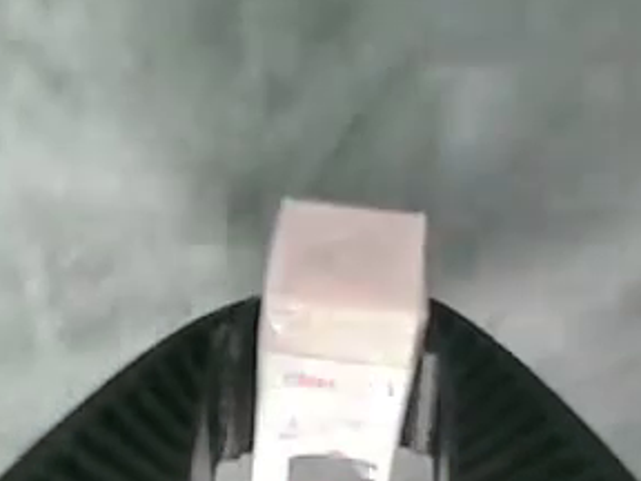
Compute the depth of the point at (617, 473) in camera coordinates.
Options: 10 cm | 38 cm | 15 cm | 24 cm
10 cm
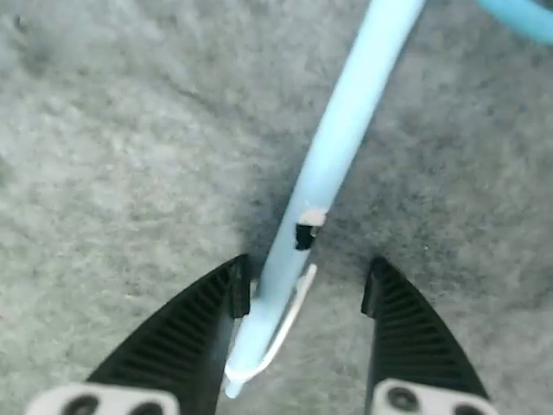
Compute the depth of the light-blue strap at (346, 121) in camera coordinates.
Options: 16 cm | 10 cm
10 cm
